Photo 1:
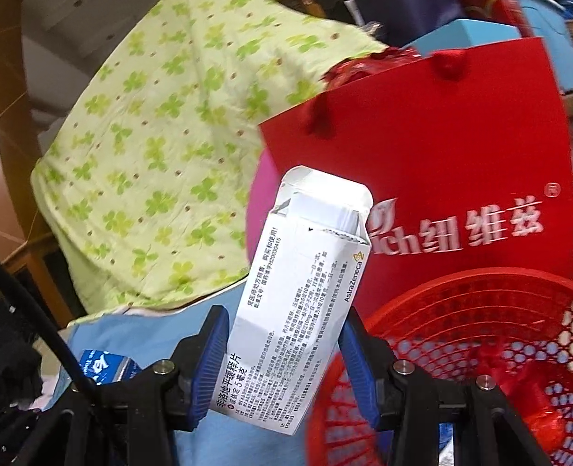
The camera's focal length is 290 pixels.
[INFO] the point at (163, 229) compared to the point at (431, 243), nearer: The point at (431, 243).
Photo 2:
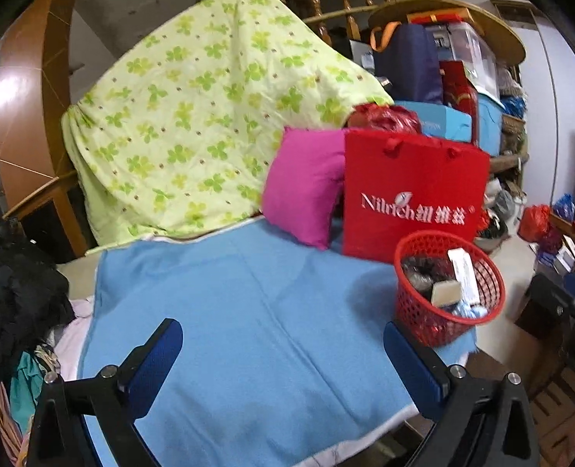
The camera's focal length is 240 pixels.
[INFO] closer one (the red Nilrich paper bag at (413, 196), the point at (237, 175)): The red Nilrich paper bag at (413, 196).
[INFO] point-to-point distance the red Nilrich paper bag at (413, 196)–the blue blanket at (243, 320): 44.3 centimeters.
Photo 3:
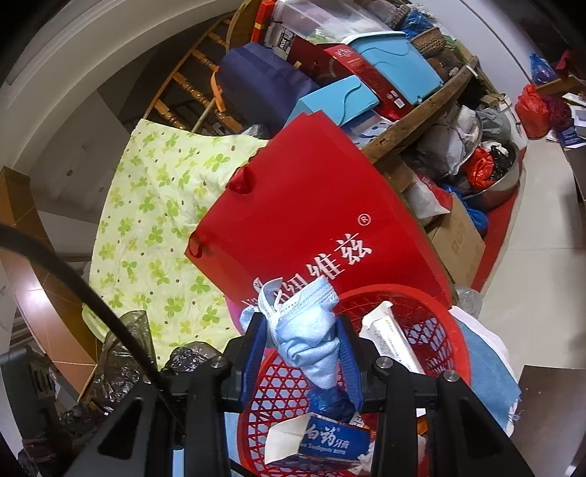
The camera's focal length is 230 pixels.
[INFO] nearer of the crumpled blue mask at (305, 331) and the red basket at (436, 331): The crumpled blue mask.
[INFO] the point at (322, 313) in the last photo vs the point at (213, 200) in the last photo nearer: The point at (322, 313) in the last photo.
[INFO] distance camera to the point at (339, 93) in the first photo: 22.3 centimeters.
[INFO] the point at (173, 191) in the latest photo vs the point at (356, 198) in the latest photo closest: The point at (356, 198) in the latest photo.
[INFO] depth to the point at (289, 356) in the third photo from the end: 10.7 centimeters.
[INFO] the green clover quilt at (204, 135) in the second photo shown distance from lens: 101.3 centimeters.
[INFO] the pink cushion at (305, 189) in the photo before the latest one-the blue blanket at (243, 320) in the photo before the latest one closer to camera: The blue blanket.
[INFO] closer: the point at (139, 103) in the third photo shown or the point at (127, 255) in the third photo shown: The point at (127, 255) in the third photo shown.
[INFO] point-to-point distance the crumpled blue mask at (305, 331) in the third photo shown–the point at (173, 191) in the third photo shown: 99.2 centimeters.
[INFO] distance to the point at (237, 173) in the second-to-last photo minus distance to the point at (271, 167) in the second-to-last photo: 25.2 centimeters.
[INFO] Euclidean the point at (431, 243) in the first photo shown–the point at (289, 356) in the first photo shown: 19.6 centimeters.
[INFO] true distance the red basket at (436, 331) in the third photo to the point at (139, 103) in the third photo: 428.7 centimeters.
